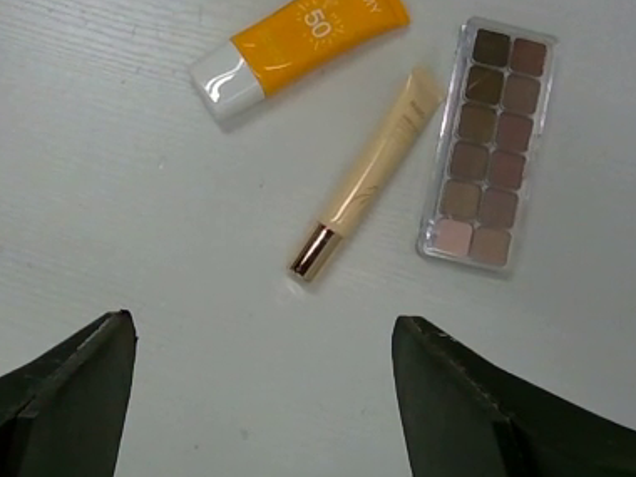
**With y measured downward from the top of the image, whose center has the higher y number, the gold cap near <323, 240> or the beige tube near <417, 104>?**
The gold cap

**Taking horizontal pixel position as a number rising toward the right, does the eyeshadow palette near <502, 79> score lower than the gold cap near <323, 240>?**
No

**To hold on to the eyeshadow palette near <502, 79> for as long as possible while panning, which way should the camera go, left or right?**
Right

